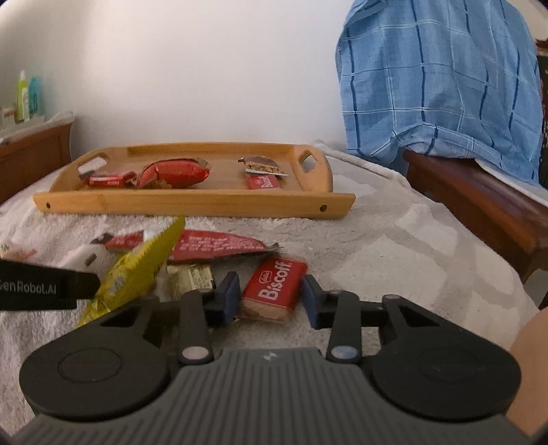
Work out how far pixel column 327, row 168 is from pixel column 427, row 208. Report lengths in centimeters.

14.9 cm

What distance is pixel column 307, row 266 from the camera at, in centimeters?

19.0 cm

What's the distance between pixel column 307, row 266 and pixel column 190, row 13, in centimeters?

73.4 cm

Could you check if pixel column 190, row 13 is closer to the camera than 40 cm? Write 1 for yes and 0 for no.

0

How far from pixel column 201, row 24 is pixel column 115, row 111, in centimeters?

36.4 cm

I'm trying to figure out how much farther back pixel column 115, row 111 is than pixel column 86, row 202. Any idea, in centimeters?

40.4 cm

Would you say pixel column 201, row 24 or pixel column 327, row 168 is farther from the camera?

pixel column 201, row 24

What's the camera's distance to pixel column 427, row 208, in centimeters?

29.2 cm

